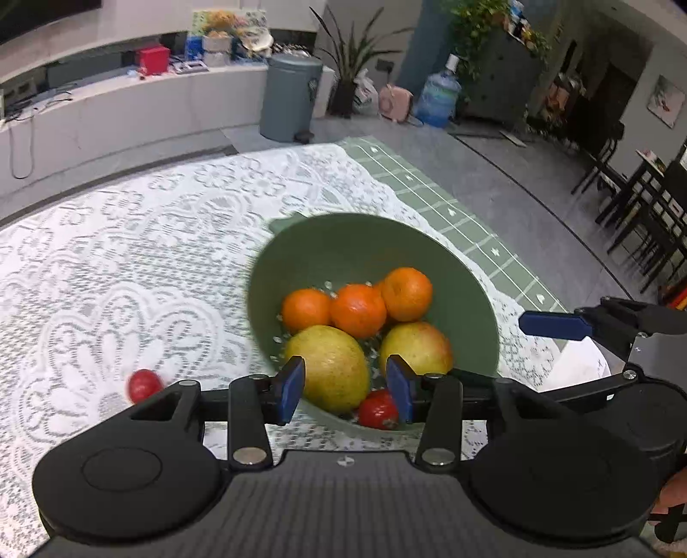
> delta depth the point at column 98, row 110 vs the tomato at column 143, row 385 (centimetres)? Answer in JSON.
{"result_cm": 67.4}
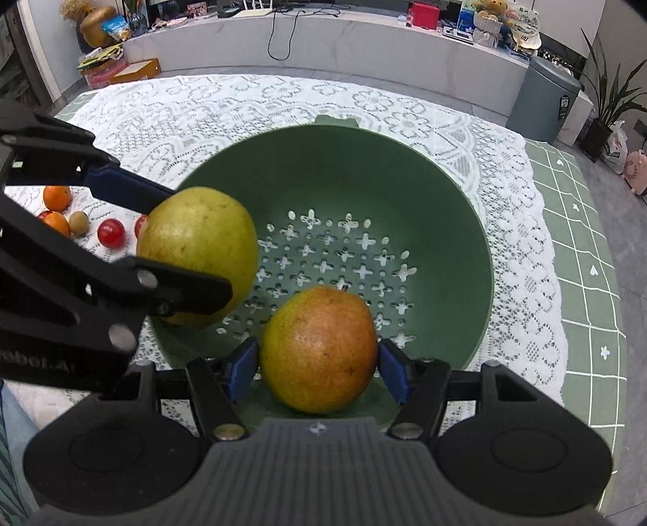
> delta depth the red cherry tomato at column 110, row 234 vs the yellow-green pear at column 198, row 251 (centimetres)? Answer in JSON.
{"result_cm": 12.0}
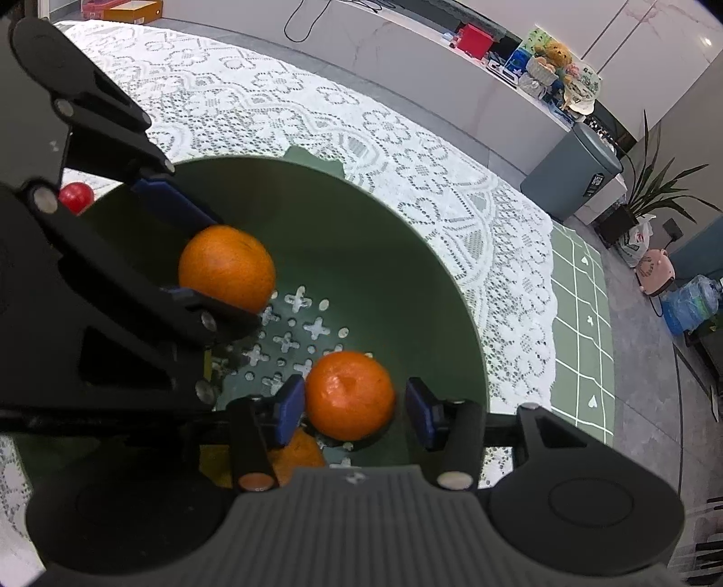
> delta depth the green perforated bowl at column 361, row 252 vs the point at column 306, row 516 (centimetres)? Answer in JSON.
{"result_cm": 13.1}
